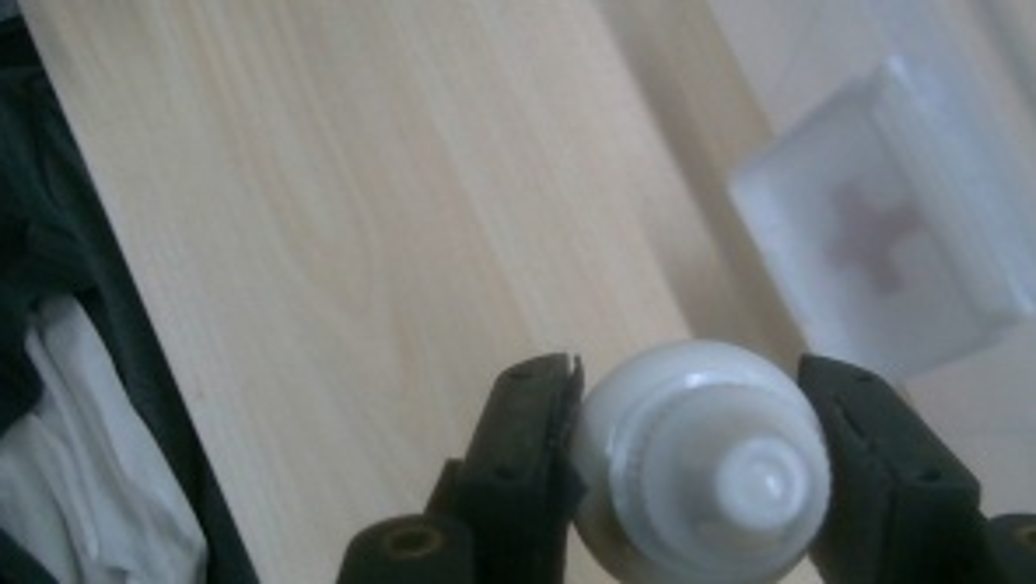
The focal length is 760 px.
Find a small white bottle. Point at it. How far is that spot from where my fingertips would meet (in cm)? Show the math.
Where the fingertips would meet: pixel (671, 408), depth ≈ 11.2 cm
Small white bottle: pixel (698, 442), depth ≈ 8.0 cm
Ahead = object depth − fingertip depth = 8.0 − 11.2 = -3.2 cm
Right of the fingertips ≈ 0.0 cm
Down from the fingertips ≈ 0.2 cm
Total distance = √(ahead² + right² + down²) = √((-3.2)² + 0.0² + 0.2²) = 3.2 cm
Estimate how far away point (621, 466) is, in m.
0.084
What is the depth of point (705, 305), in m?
0.251
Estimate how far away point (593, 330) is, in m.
0.249
